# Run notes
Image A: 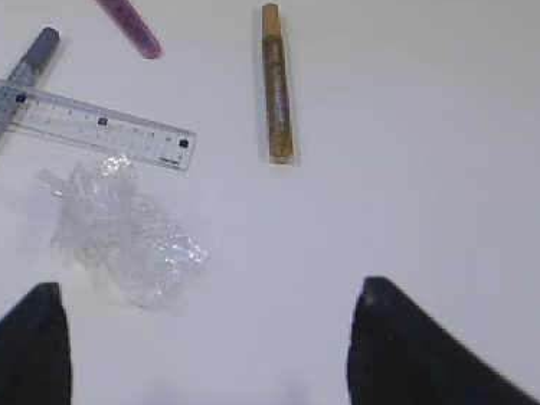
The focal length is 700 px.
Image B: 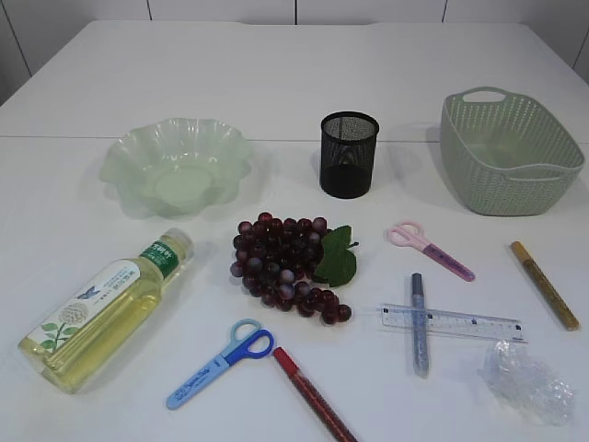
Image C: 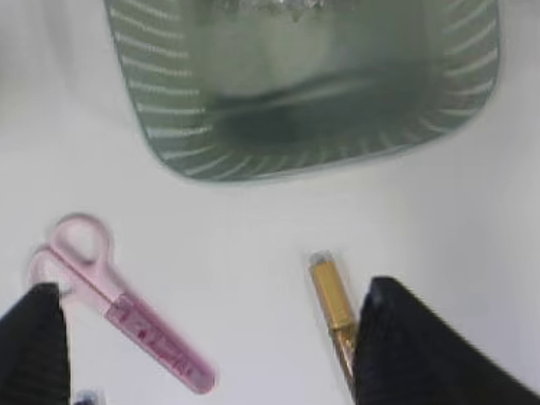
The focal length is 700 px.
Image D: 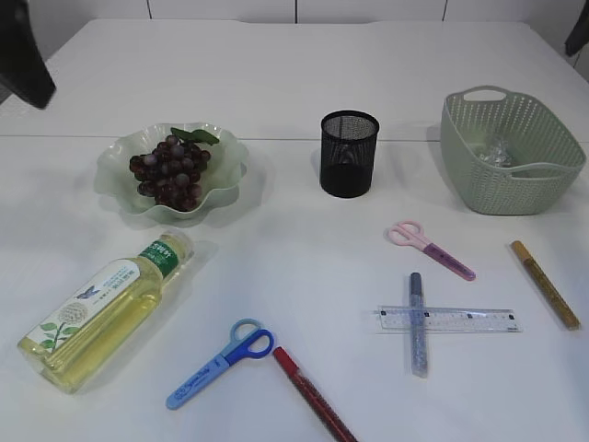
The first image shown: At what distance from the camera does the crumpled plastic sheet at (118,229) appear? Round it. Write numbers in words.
Fifteen inches
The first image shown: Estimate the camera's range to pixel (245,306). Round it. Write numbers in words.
Fifteen inches
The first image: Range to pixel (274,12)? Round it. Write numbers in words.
Nineteen inches
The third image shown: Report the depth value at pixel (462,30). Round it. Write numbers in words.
Thirteen inches
